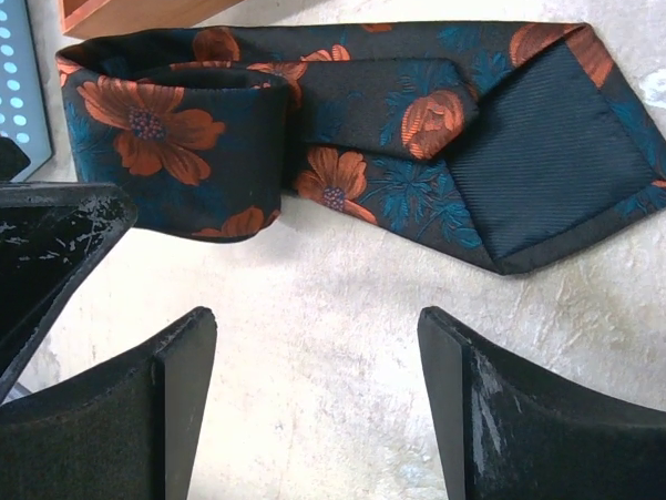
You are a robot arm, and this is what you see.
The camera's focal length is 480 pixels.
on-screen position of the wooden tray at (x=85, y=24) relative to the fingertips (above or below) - above
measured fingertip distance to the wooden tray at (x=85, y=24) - 21 cm
